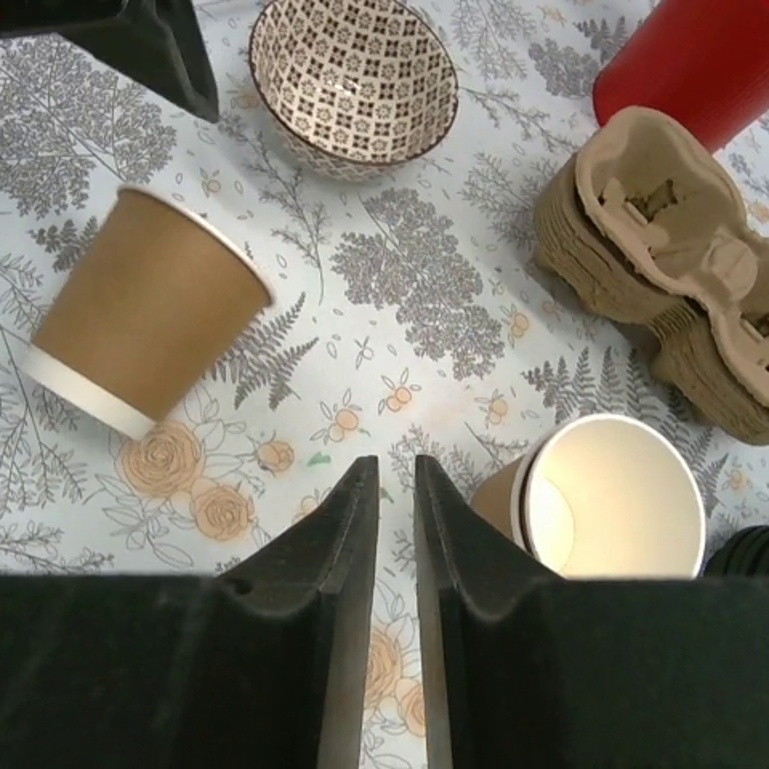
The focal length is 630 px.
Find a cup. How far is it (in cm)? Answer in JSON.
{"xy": [161, 295], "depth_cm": 25.6}
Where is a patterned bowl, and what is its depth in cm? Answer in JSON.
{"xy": [356, 79], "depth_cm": 39.0}
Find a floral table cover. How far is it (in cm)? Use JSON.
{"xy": [417, 337], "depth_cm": 37.7}
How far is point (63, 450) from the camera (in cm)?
30.4
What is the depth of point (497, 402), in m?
0.381
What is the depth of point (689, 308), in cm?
35.2
